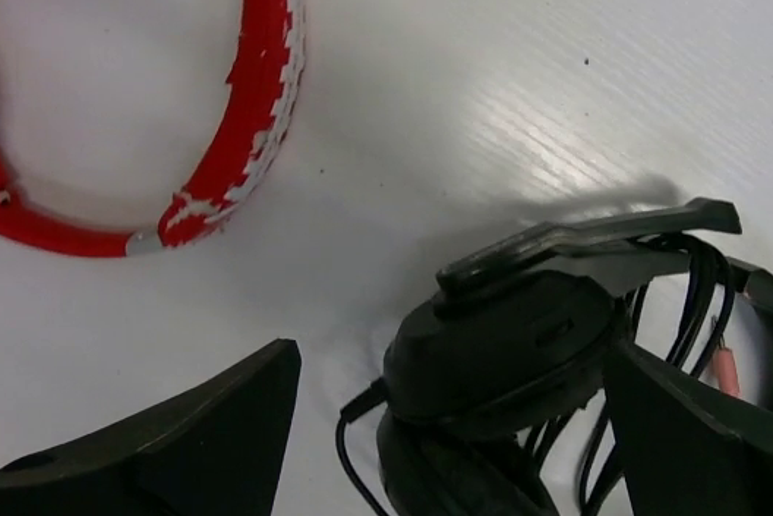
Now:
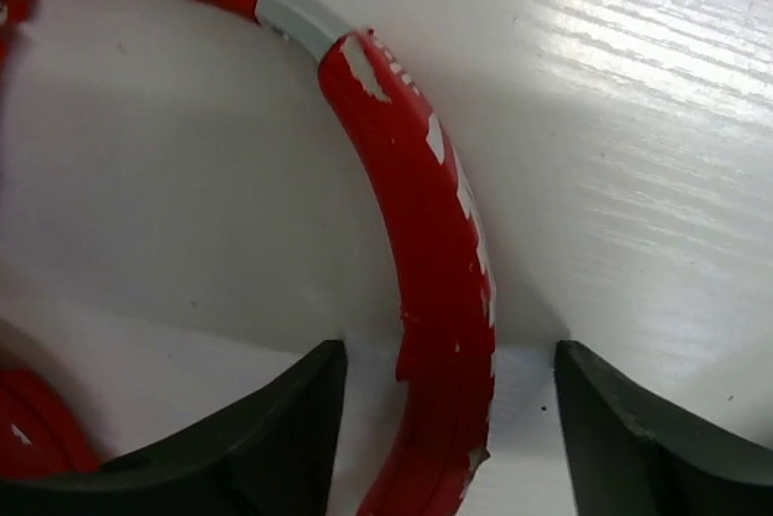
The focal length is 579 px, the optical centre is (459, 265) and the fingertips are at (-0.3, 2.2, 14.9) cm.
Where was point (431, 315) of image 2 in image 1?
[254, 27]
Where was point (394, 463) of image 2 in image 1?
[209, 150]
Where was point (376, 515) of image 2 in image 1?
[184, 187]
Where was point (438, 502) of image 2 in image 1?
[228, 171]
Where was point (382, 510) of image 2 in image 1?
[189, 184]
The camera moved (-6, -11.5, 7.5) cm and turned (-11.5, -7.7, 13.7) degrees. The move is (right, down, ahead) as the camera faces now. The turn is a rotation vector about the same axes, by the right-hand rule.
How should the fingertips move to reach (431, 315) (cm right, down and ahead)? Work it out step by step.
Same point in image 1: (254, 27)
Lens distortion: small
Without the rotation = (254, 27) rotated by (11.5, 7.7, -13.7) degrees = (255, -55)
Shift in y = -55 - 315 = -370 px
Pixels from centre = -55 - 265 = -320 px
Depth = (focal length * move down - pixels from centre * move ahead) / shift = (579 * (-11.5) - (-320) * 7.5) / (-370) = (-6658.5 - (-2400)) / (-370) = -4258.5 / (-370) = 11.5 cm
Right of the camera = (x - centre x) * depth / focal length = (431 - 459) * 11.5 / 579 = -0.6 cm
Down from the camera = (y - centre y) * depth / focal length = (315 - 265) * 11.5 / 579 = 1.0 cm
Offset = (right, down, depth) - fingertips = (-0.6, 1.0, 11.5) - (-0.3, 2.2, 14.9) = (-0.3, -1.2, -3.4) cm
If I closed now, would that point be between the fingertips? no
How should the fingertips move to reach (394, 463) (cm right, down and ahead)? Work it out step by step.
Same point in image 1: (209, 150)
Lens distortion: small
Without the rotation = (209, 150) rotated by (11.5, 7.7, -13.7) degrees = (253, 88)
Shift in y = 88 - 463 = -375 px
Pixels from centre = 88 - 265 = -177 px
Depth = (focal length * move down - pixels from centre * move ahead) / shift = (579 * (-11.5) - (-177) * 7.5) / (-375) = (-6658.5 - (-1327.5)) / (-375) = -5331 / (-375) = 14.2 cm
Right of the camera = (x - centre x) * depth / focal length = (394 - 459) * 14.2 / 579 = -1.6 cm
Down from the camera = (y - centre y) * depth / focal length = (463 - 265) * 14.2 / 579 = 4.9 cm
Offset = (right, down, depth) - fingertips = (-1.6, 4.9, 14.2) - (-0.3, 2.2, 14.9) = (-1.3, 2.7, -0.7) cm
If I closed now, would that point be between the fingertips? maybe
